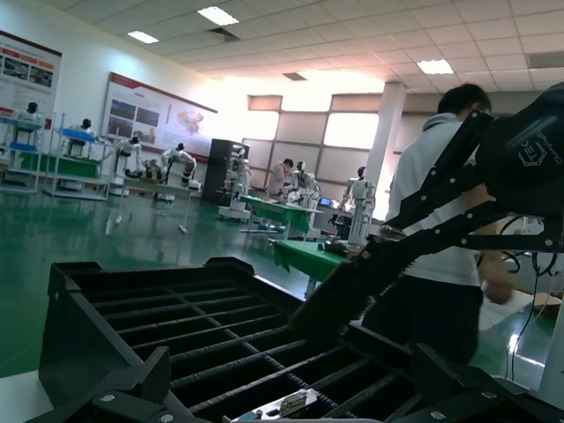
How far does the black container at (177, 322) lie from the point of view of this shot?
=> 0.44m
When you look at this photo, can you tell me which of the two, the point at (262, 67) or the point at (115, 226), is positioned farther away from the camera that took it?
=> The point at (262, 67)
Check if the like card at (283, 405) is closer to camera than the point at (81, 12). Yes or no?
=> Yes
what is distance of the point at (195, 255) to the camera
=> 4.04m
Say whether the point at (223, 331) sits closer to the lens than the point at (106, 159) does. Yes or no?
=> Yes
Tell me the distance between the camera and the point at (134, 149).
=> 6.64m
